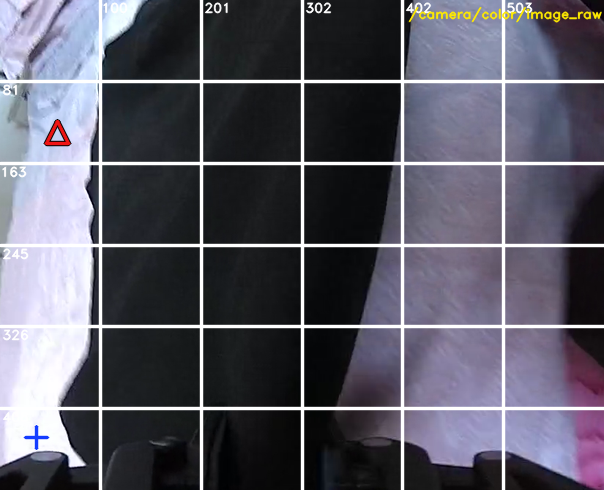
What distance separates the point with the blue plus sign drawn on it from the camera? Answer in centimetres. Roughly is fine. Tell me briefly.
65 centimeters.
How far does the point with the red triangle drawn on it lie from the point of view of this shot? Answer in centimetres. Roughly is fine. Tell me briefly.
106 centimeters, roughly.
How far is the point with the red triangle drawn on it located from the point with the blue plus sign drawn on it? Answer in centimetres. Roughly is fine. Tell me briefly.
Close to 67 centimeters.
